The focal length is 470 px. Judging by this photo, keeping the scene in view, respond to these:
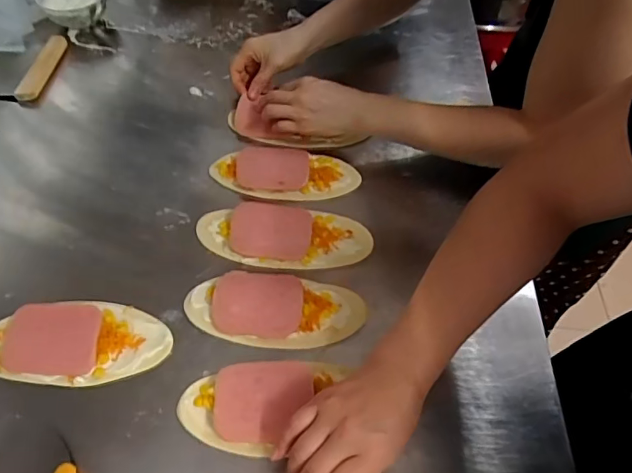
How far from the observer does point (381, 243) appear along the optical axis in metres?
0.609

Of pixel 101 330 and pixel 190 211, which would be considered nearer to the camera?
pixel 101 330

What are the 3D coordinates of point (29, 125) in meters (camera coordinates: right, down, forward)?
(-0.495, -0.192, 0.783)

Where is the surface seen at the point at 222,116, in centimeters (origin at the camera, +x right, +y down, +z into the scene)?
(-14.7, -18.8, 72.7)

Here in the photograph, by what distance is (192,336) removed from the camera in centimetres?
49.6

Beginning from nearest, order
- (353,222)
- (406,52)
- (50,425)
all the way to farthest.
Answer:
(50,425)
(353,222)
(406,52)

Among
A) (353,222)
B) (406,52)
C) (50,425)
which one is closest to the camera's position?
(50,425)

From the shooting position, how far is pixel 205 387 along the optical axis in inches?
18.12

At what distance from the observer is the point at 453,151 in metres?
0.567

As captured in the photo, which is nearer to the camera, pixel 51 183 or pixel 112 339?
pixel 112 339

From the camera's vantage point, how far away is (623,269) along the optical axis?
2.695 feet

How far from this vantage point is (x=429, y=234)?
2.013 ft

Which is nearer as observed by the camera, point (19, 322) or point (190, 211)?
point (19, 322)

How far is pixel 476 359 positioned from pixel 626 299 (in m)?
0.473

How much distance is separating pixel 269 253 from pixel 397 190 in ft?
0.669

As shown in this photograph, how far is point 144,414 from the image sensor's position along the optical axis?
45.5 centimetres

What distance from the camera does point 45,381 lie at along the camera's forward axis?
457 millimetres

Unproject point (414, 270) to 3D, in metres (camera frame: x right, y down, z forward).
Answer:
(0.122, 0.043, 0.604)

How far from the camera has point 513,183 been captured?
0.385m

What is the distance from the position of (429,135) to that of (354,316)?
0.755 feet

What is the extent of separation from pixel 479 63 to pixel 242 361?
636 mm

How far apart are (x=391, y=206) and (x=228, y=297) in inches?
10.03

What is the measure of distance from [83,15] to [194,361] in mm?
661
